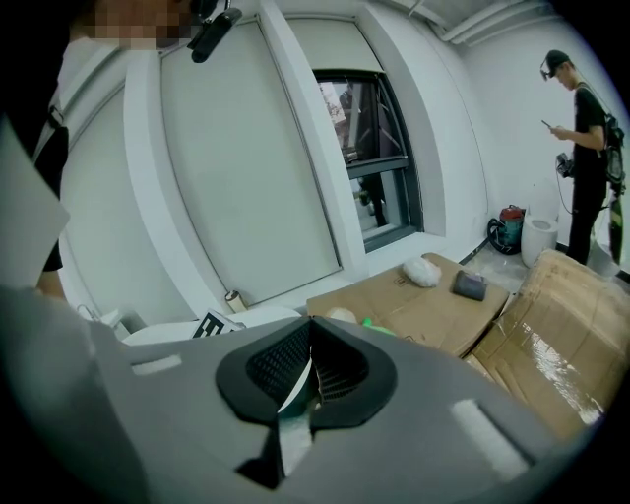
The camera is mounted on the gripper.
> Please tell me the depth of pixel (414, 136) as seen from the camera. In cm, please. Digits only.
86.0
> Along the viewing direction, how far away is pixel (410, 128) (cm)? Digits only.
85.0
> Quick one: depth of pixel (267, 281) (cm)? Digits only.
93.1
> Which one is less deep in the scene, pixel (191, 197) or pixel (384, 156)?
pixel (191, 197)
> From this vantage point, how far off is pixel (411, 229) (cm)? Digits only.
123.9
> Compute the depth of pixel (227, 239) in camera coordinates. In cm, please. Digits only.
81.1
> I want to know how far pixel (410, 128) is from pixel (267, 281). In cm, please. Digits only.
156.1
> Between pixel (414, 136) and pixel (191, 197), how far is it (cm)? Digits only.
160.6
